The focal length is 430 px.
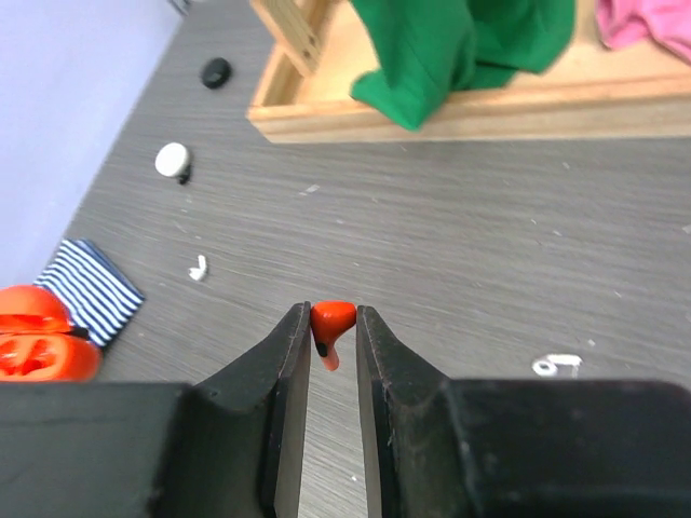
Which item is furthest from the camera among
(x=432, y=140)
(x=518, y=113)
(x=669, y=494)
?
(x=432, y=140)

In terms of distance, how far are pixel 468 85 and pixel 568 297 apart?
0.20 meters

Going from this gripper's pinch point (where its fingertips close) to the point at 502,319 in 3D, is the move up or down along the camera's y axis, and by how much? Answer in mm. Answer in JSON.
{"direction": "down", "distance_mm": 27}

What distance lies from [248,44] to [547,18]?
0.42m

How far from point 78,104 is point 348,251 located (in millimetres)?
575

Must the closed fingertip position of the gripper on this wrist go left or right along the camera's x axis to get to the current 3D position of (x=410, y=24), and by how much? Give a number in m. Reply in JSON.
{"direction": "right", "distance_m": 0.048}

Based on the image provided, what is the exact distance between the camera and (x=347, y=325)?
13.7cm

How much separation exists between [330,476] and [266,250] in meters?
0.24

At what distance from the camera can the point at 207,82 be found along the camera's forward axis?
612 mm

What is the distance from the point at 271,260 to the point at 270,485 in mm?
406

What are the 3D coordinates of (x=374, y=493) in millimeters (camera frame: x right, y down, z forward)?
(6, 38, 69)

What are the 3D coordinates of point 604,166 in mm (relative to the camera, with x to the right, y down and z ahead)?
(218, -80, 347)

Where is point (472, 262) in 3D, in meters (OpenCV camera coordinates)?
(0.115, -0.001, 0.366)

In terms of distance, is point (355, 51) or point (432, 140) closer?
point (432, 140)

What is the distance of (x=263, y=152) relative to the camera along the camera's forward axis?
0.53 meters

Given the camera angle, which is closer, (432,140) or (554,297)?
(554,297)

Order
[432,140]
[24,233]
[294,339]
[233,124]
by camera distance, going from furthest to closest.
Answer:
[24,233] > [233,124] > [432,140] > [294,339]

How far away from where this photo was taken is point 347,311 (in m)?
0.14

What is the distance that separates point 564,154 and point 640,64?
0.10 meters

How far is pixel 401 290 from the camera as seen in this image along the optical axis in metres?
0.39

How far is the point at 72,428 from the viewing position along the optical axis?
3.2cm

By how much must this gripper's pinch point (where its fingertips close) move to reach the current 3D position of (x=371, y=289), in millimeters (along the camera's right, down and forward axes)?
(32, 6, 249)

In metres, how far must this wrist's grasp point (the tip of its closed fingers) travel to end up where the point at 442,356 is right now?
0.23

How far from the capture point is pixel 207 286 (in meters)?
0.49

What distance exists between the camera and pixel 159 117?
26.21 inches

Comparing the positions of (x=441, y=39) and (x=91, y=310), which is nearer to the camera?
(x=441, y=39)

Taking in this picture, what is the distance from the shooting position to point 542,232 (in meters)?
0.35
